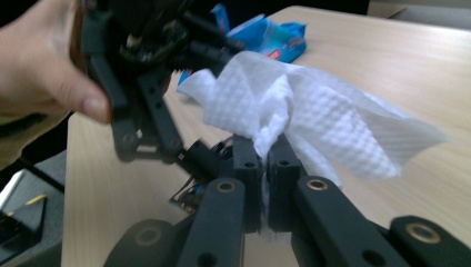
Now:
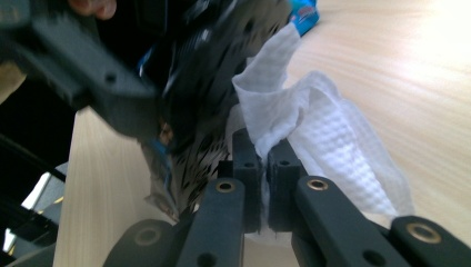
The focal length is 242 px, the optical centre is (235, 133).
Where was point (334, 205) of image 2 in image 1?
on the gripper
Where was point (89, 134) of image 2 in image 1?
[85, 142]
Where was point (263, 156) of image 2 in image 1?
moved
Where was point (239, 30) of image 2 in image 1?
moved
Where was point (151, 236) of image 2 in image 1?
on the gripper
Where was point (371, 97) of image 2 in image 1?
hidden
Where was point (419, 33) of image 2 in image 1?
[390, 73]
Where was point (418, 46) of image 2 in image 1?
[388, 84]
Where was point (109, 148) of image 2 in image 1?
[108, 158]
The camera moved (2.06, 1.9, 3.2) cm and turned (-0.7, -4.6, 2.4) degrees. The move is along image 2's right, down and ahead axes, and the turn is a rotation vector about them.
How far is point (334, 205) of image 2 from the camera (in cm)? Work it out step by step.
Match in image 1: it moves with the camera, so can't triangulate
Estimated depth ≈ 6.0 cm
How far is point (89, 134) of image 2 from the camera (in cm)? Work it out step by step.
Match in image 1: (85, 142)
Lens distortion: small
With the camera's turn undone = (85, 142) rotated by (0.7, 4.6, -2.4) degrees = (111, 144)
Disparity in x = 111 - 89 = 22 px
Pixels from centre = 111 - 235 = -124 px
Depth = (focal length · move right - pixels from centre · move ahead) / disparity = (242 · 2.06 - (-124) · 3.2) / 22 = (498.52 - (-396.8)) / 22 = 895.32 / 22 = 40.7 cm
